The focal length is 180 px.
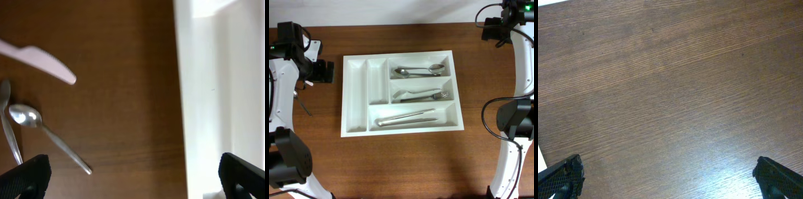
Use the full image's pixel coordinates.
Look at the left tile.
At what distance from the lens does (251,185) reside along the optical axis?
0.228 ft

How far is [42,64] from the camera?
240 mm

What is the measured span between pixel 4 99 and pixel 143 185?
231 millimetres

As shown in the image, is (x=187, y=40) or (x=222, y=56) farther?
(x=222, y=56)

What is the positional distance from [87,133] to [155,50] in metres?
0.148

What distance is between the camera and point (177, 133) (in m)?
0.251

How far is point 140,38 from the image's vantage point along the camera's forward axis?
23.5 cm

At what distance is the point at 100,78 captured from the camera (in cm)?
24.5

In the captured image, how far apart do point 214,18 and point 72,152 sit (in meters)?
0.264

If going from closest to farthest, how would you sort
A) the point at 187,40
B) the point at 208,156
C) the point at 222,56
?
1. the point at 187,40
2. the point at 222,56
3. the point at 208,156

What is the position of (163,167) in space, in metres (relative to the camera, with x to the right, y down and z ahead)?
(0.045, 0.098, 0.259)

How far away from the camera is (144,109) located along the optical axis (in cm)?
25.1

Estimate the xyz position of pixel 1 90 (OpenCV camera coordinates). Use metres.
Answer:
(-0.179, -0.012, 0.246)

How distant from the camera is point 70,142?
255 mm

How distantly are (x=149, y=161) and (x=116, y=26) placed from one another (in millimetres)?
191

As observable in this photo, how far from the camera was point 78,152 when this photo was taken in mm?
257

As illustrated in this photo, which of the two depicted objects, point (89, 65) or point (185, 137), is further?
point (89, 65)

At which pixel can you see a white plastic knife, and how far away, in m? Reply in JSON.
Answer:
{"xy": [19, 50], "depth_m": 0.238}
